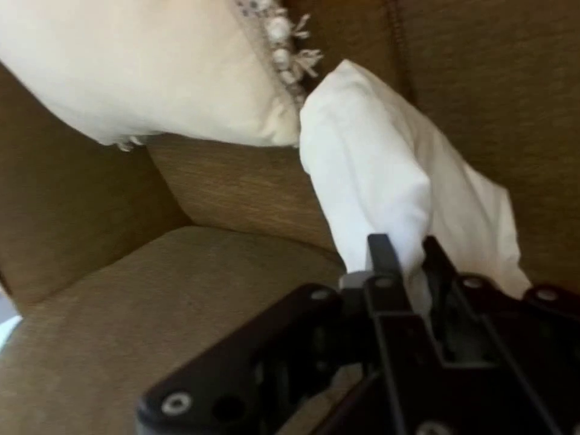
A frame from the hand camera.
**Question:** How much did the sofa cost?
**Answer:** Can't tell from the photo

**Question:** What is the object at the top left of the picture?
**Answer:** A cream pillow with tasseled trim

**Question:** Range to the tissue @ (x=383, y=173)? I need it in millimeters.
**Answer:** 181

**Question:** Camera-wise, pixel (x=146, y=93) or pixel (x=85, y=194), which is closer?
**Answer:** pixel (x=146, y=93)

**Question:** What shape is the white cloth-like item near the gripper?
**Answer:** It is an irregular, crumpled shape with folds and a pointed top.

